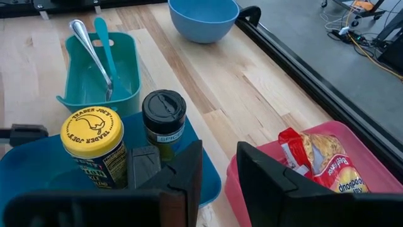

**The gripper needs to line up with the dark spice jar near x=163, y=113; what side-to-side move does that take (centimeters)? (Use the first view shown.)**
left: 5 cm

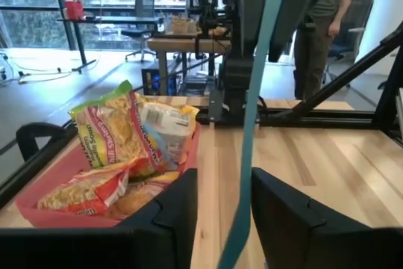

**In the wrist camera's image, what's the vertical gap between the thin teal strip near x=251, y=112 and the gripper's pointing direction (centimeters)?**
up: 3 cm

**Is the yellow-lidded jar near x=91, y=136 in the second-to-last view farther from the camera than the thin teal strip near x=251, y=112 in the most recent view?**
yes

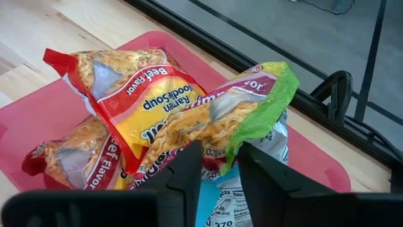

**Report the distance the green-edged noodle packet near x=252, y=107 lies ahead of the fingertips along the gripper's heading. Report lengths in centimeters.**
1 cm

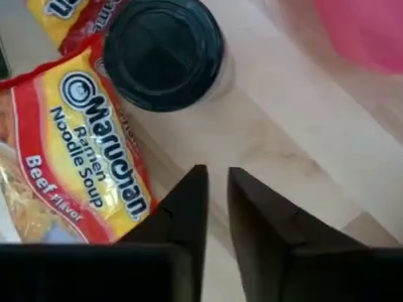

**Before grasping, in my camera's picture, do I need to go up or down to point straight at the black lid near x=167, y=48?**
up

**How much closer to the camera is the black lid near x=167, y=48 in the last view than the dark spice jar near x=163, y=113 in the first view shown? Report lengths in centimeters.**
9 cm

